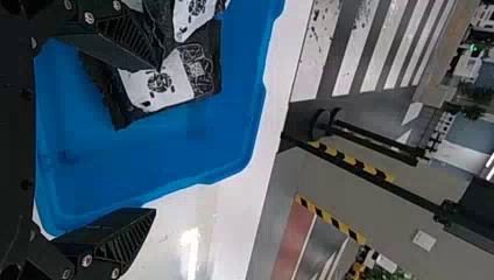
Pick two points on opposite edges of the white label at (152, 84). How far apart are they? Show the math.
Real size ≈ 6.3 cm
Edge pixels: (127, 93), (186, 73)
Size in the image = √((186 − 127)² + (93 − 73)²) = 62 px
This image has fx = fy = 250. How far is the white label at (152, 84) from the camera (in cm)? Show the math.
Distance = focal length × real size ÷ size in the image = 250 × 6.3 ÷ 62 = 25.4 cm
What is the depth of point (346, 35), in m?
2.19
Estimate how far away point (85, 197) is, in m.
0.23
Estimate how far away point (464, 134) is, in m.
10.12
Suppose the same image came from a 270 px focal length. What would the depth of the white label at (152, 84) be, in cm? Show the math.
Distance = focal length × real size ÷ size in the image = 270 × 6.3 ÷ 62 = 27.4 cm
